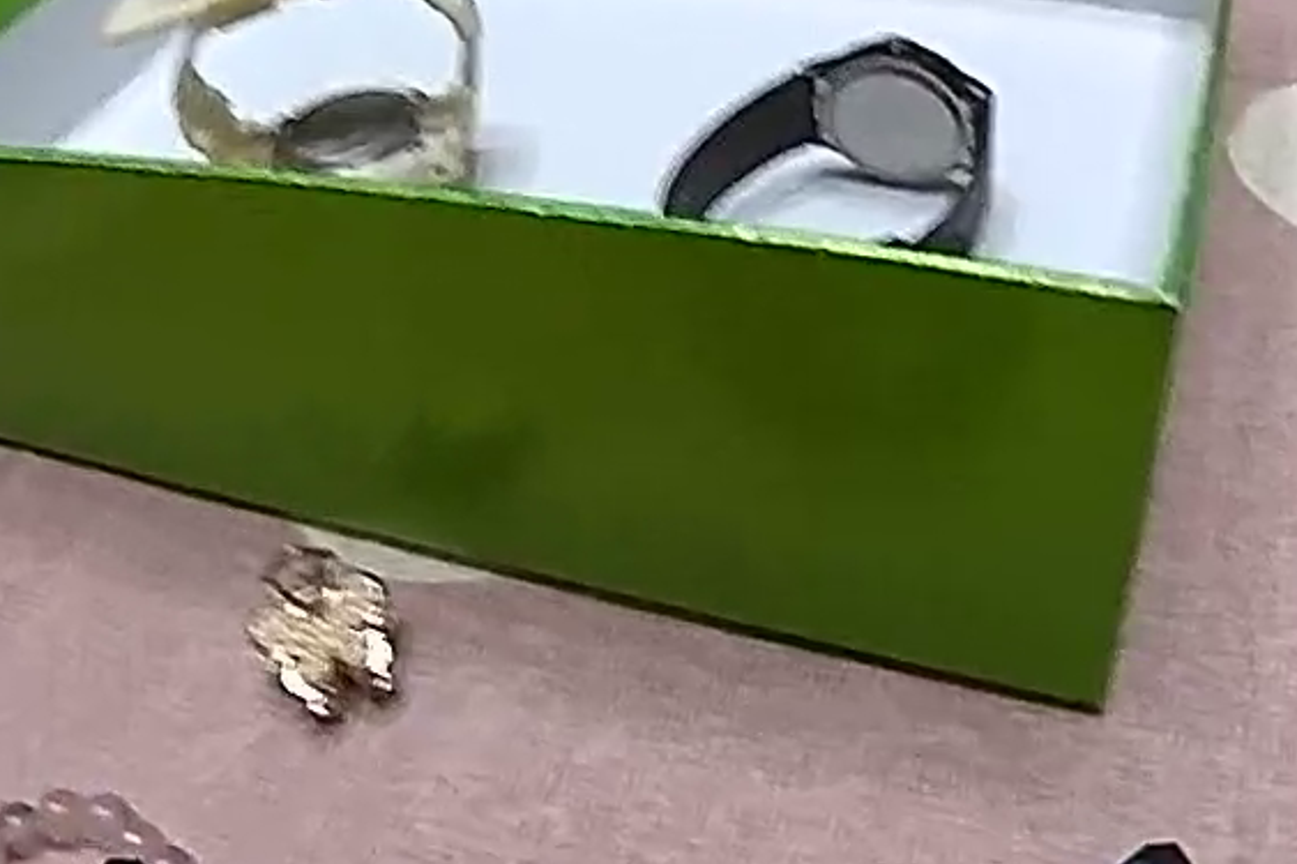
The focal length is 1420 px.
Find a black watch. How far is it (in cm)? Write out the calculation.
Location: (894, 109)
Endpoints: (722, 118), (989, 154)
Span in pixels = √((989 - 722)² + (154 - 118)²) = 269 px
True span ≈ 5.2 cm
Depth = focal length · true span / span in pixels = 1420 · 5.2 / 269 = 27.4 cm
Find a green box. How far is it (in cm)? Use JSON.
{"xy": [830, 443], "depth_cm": 17.2}
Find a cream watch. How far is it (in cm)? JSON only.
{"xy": [383, 130], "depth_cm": 28.4}
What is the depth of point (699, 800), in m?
0.19
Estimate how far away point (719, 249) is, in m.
0.15
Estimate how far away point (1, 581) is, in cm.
23.6
